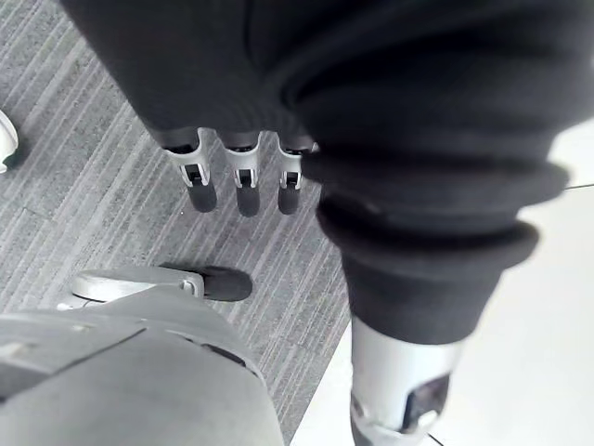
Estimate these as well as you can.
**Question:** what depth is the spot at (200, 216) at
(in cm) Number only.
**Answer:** 55.3

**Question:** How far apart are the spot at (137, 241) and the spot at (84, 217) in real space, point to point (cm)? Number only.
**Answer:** 9.4

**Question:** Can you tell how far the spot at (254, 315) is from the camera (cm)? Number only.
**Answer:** 60.3

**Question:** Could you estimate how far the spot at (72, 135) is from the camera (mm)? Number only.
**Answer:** 490

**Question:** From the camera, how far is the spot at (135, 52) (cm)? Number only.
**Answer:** 5.8

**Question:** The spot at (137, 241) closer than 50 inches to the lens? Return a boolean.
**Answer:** True

